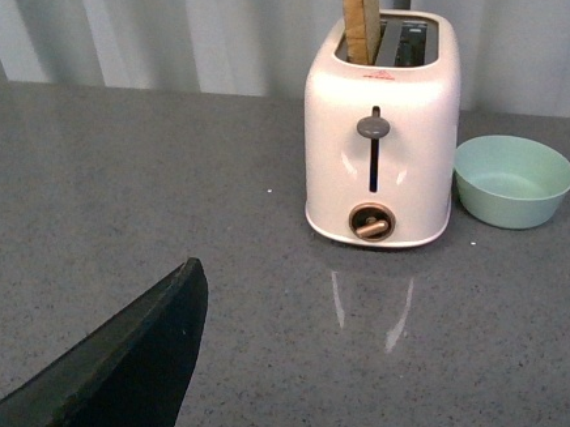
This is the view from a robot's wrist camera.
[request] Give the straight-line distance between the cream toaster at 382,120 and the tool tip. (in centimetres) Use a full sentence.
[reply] The cream toaster at 382,120 is located 27.8 centimetres from the end effector's fingertips.
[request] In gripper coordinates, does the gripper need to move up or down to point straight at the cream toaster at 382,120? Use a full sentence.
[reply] In the gripper frame, the vertical direction toward the cream toaster at 382,120 is down.
